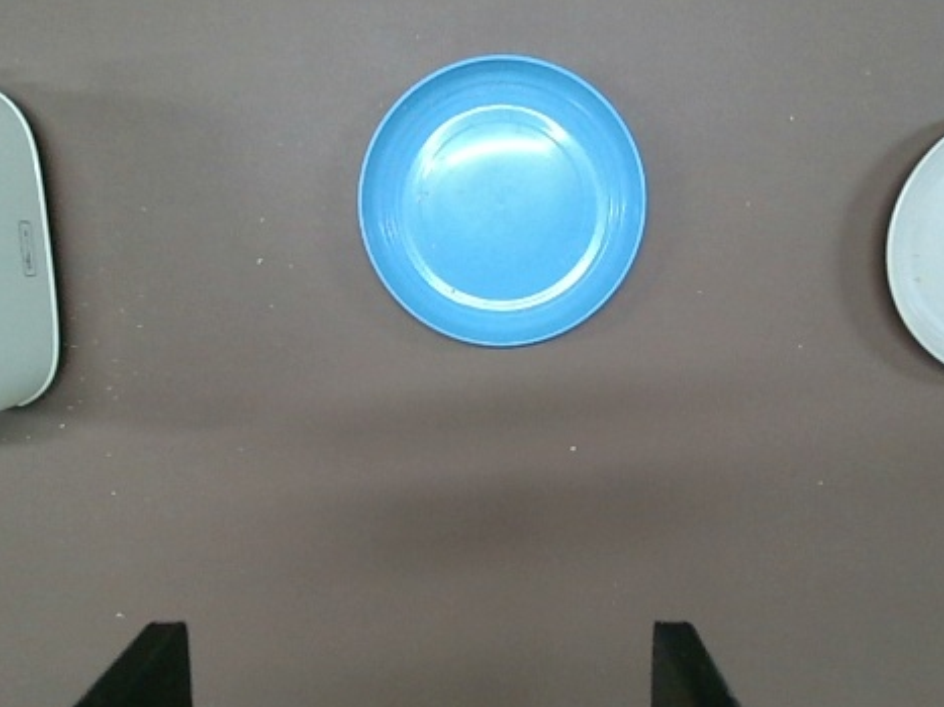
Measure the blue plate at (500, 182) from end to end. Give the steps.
Actual size ≈ 20.0 cm
Endpoints: (399, 302), (604, 98)
Size in the image = sqrt((604 - 399)^2 + (302 - 98)^2) = 289 px
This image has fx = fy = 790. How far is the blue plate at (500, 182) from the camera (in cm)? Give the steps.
Distance from the camera = focal length * actual size / size in the image = 790 * 20.0 / 289 = 54.7 cm
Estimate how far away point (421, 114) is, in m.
0.541
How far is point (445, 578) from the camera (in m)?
0.612
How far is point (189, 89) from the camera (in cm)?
55.4
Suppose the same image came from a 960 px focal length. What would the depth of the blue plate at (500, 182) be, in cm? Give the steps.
Distance from the camera = focal length * actual size / size in the image = 960 * 20.0 / 289 = 66.4 cm
